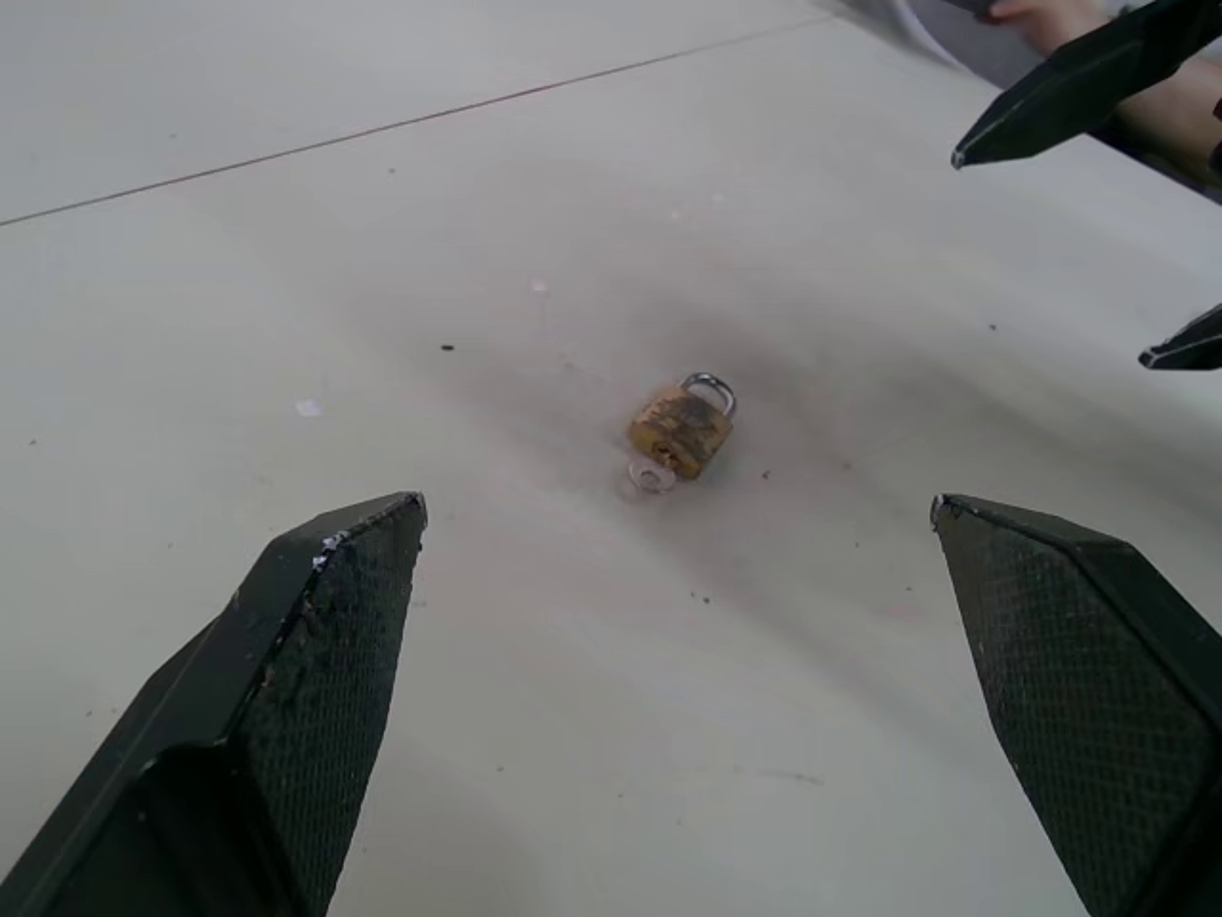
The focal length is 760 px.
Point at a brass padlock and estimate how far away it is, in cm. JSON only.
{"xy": [680, 428], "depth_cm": 20.6}
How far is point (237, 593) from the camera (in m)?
0.068
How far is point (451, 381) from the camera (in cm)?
20.7
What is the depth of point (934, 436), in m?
0.255
